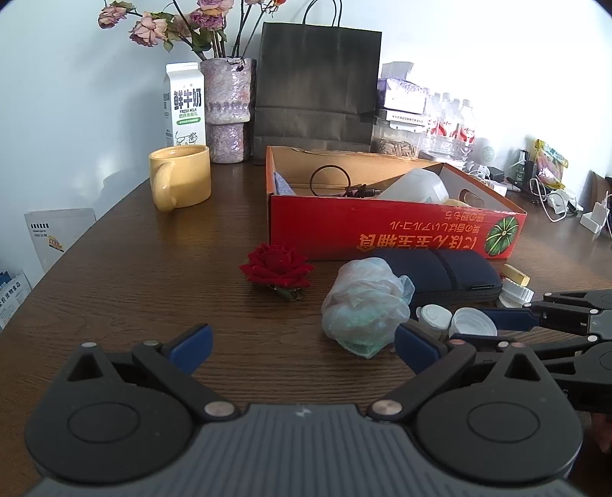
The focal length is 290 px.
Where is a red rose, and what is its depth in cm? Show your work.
Location: (277, 266)
Opposite edges: (247, 260), (309, 274)
Span in pixels = sqrt((309 - 247)^2 + (274 - 260)^2) = 64 px
Actual span: about 5.3 cm
Distance from the camera = focal length * actual span / span in pixels = 290 * 5.3 / 64 = 24.0 cm
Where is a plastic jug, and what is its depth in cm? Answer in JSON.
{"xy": [415, 185], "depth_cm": 31.7}
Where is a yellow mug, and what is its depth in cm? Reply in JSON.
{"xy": [180, 178], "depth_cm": 35.8}
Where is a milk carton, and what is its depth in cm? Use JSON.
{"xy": [184, 105], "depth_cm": 46.9}
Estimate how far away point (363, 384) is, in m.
0.17
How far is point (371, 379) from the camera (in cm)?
17.5
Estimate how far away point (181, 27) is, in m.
0.41
